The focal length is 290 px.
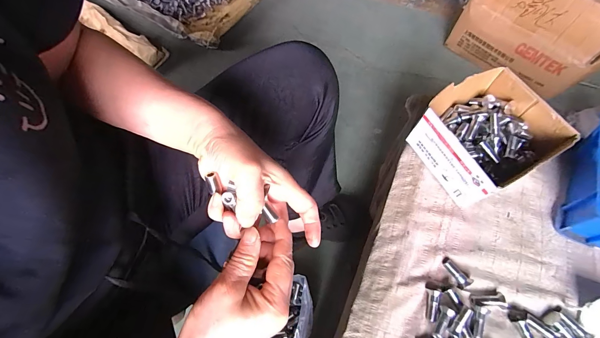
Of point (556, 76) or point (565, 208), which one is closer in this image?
point (565, 208)

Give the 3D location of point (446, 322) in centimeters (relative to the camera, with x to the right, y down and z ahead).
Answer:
(16.7, 17.6, 33.7)

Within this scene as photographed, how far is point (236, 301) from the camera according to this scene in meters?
0.216

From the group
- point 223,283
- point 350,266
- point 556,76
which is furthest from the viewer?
point 556,76

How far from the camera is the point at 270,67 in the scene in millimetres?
372

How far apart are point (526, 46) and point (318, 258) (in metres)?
0.802

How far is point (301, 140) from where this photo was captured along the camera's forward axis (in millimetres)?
417

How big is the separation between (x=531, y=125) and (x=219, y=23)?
912mm

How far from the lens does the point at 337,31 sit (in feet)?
3.283

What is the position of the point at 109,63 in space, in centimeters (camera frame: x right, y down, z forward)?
(-18.6, -10.3, 28.8)

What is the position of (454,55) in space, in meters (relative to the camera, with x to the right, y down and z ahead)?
(0.497, -0.363, 0.948)

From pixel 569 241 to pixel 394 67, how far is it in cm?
69.6

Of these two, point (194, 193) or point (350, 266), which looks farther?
point (350, 266)

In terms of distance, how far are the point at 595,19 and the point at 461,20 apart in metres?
0.300

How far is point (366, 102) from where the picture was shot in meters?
0.895

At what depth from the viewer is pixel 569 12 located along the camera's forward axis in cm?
71.7

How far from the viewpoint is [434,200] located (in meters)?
0.416

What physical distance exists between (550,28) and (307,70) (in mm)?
779

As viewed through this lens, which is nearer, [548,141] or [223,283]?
[223,283]

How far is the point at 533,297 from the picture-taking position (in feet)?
1.188

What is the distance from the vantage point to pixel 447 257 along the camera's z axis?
1.247ft

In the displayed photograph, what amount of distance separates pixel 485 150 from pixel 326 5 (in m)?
0.892

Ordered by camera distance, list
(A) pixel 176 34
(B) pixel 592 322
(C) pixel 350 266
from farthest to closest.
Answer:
1. (A) pixel 176 34
2. (C) pixel 350 266
3. (B) pixel 592 322
